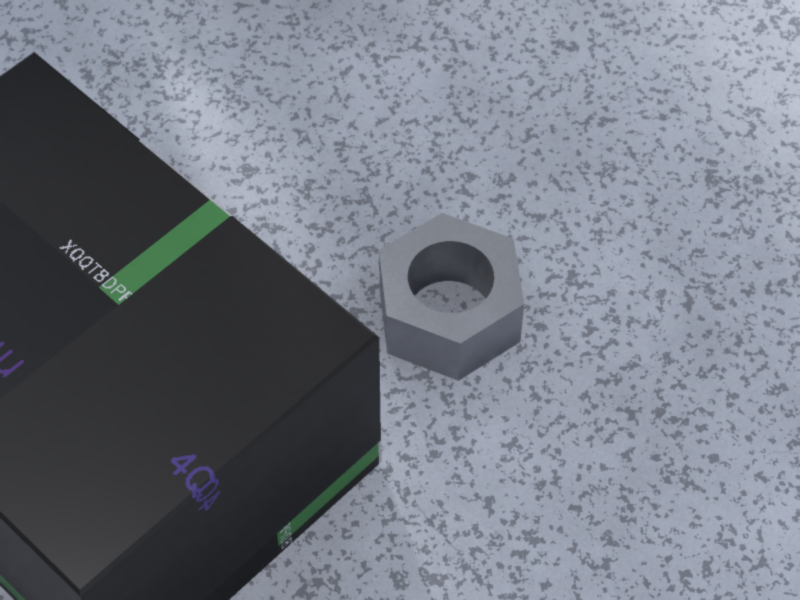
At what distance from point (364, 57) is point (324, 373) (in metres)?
0.142

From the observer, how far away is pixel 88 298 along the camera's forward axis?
392mm

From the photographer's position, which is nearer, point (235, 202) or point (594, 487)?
point (594, 487)

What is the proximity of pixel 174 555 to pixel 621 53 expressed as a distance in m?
0.199

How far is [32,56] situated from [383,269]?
9.4 cm

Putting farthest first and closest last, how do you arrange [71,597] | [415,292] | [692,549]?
1. [415,292]
2. [692,549]
3. [71,597]

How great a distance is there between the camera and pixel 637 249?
46.6cm

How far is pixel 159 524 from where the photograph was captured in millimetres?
363

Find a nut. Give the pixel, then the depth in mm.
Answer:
[455, 261], 453 mm

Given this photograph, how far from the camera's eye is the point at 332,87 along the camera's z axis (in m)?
0.494

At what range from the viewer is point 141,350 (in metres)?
0.385

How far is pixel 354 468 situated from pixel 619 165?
0.373ft

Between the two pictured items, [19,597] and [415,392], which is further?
[415,392]

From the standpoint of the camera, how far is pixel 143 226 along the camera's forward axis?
0.402 meters

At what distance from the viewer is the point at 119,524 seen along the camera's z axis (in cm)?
36.3

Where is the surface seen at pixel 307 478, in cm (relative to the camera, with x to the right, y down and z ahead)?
(-2.0, 3.8, 40.5)

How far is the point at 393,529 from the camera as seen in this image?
424 millimetres

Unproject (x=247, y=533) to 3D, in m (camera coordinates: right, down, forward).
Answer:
(-0.032, 0.049, 0.398)
